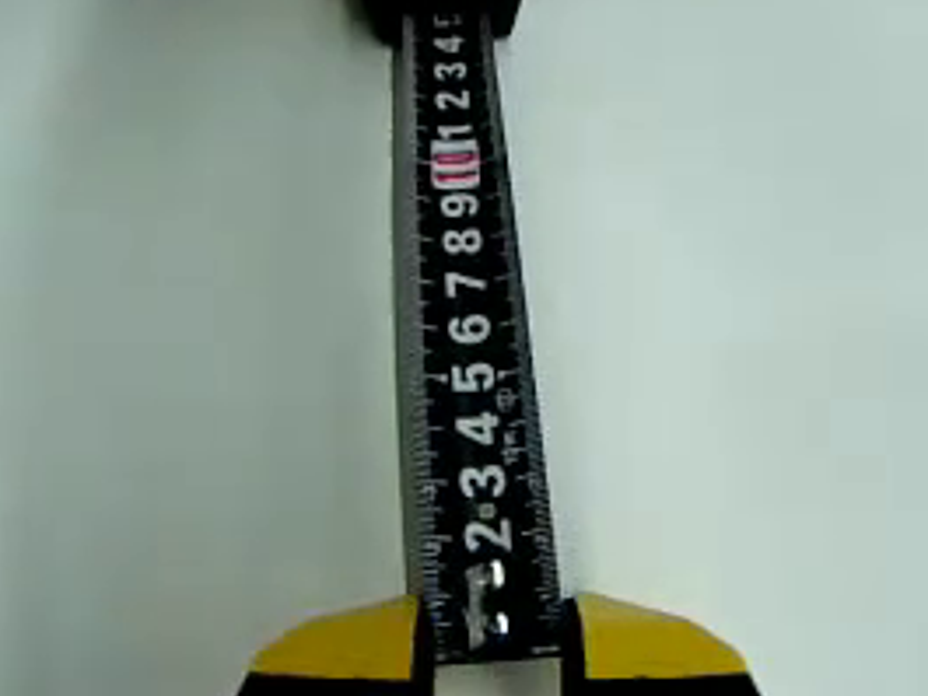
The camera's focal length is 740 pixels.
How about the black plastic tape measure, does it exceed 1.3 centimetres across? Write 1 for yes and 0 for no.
1
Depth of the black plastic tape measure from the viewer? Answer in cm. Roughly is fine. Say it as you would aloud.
Twelve centimetres
